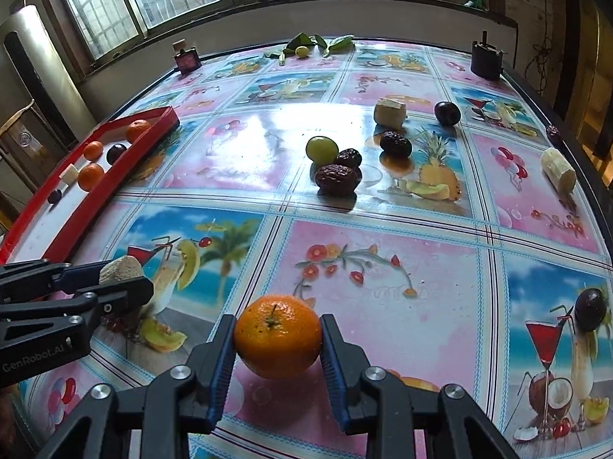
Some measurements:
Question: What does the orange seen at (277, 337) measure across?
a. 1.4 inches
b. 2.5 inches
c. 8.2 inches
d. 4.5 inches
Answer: a.

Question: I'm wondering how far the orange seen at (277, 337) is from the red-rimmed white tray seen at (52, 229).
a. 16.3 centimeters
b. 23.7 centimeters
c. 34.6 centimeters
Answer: c.

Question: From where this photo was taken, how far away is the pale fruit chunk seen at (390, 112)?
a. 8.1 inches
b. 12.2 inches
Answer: a.

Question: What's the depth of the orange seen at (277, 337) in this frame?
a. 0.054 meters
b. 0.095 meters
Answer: b.

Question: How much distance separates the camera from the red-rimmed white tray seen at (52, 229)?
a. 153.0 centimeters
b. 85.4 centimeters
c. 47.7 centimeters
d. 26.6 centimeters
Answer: d.

